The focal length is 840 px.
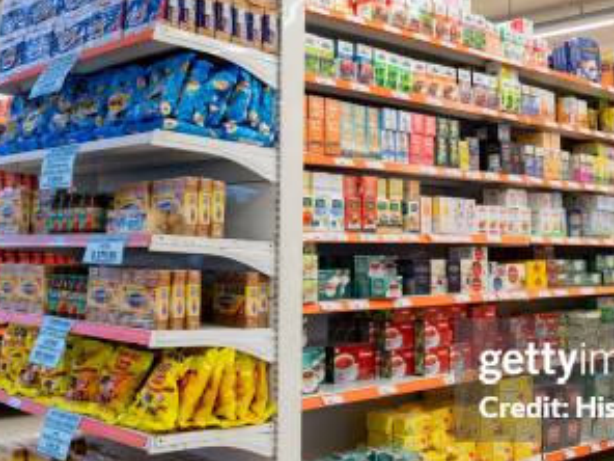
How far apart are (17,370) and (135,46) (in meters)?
1.50

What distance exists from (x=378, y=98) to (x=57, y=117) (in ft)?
4.54

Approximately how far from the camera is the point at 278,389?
3.05 metres

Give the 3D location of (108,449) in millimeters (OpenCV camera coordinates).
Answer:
(-828, 918, 3546)

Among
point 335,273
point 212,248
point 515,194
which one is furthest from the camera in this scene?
point 515,194

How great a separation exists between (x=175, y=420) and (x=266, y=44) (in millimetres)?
1370

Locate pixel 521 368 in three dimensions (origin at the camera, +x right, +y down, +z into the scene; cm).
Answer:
(111, 71, 430)

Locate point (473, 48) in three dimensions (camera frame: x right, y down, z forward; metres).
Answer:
(0.82, -0.89, 4.12)

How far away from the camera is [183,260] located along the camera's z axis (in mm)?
3412

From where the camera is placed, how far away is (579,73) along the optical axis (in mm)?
4724

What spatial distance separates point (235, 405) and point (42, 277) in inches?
40.7

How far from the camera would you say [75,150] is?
3026mm

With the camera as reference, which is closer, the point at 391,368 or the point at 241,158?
the point at 241,158

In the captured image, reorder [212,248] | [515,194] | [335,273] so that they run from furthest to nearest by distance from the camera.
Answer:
[515,194]
[335,273]
[212,248]

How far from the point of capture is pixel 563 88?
195 inches

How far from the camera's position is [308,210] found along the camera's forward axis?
3.28m

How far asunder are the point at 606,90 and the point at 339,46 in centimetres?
222

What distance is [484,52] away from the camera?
416 centimetres

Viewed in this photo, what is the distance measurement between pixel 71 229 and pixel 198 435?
995mm

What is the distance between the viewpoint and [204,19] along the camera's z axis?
290 centimetres

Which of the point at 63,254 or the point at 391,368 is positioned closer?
the point at 391,368

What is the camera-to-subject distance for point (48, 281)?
340 centimetres
